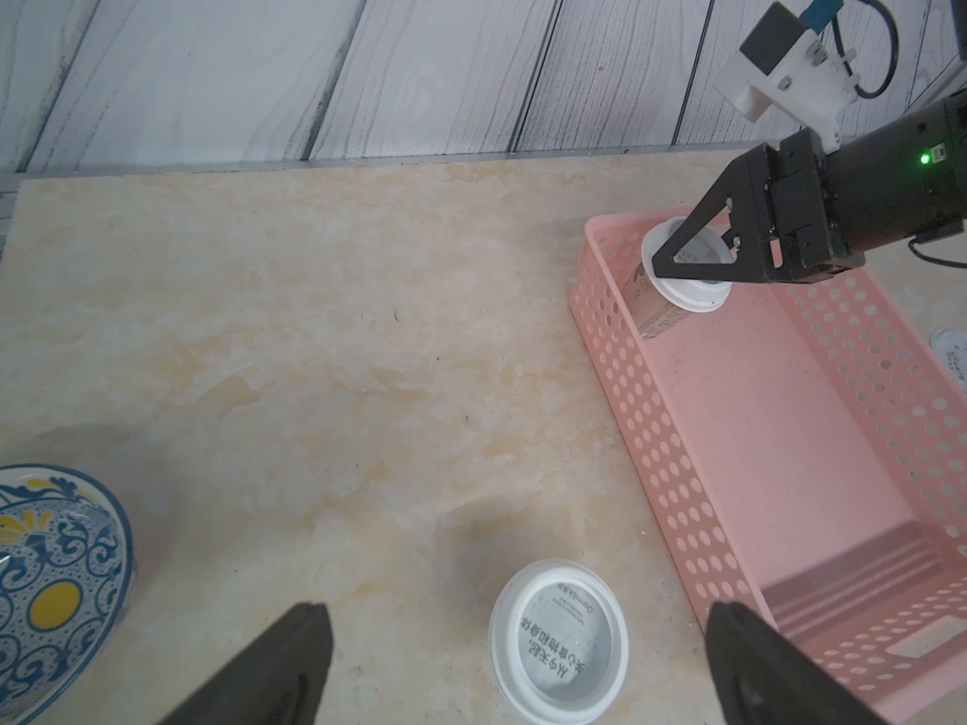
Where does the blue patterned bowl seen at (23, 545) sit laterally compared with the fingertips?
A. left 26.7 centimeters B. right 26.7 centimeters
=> A
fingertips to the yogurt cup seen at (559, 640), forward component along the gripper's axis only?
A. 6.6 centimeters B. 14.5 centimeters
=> A
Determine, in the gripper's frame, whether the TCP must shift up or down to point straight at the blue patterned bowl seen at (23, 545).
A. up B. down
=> B
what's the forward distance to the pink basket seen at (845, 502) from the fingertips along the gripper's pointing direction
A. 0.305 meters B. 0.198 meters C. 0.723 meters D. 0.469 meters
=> B
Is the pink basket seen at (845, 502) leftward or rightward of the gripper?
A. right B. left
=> A
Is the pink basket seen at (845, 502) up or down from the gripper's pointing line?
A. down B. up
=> A
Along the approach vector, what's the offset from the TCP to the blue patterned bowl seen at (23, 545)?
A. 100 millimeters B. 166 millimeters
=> A
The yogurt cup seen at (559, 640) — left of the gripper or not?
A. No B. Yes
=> A
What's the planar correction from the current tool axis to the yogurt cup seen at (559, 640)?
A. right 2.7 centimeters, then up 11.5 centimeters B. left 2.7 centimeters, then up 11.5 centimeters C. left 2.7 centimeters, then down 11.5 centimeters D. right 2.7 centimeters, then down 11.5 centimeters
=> D
